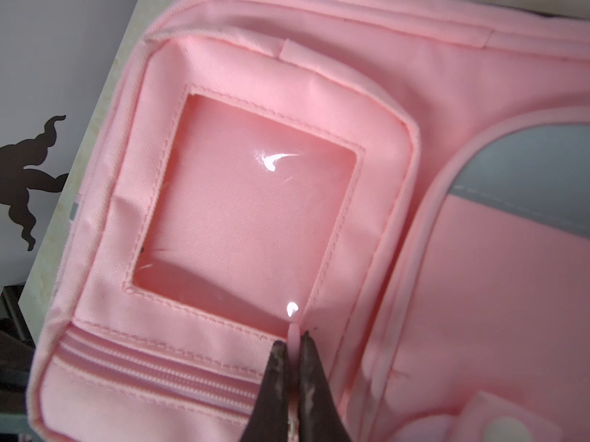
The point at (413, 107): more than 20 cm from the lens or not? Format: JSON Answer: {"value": false}
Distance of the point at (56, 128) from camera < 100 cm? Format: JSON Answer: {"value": true}
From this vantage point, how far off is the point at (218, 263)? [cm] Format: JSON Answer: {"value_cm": 10.6}
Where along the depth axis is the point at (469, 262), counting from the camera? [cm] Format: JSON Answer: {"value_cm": 9.2}
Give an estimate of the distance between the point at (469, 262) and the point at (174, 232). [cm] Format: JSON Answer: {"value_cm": 11.6}
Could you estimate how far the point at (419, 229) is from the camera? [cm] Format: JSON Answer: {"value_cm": 9.4}
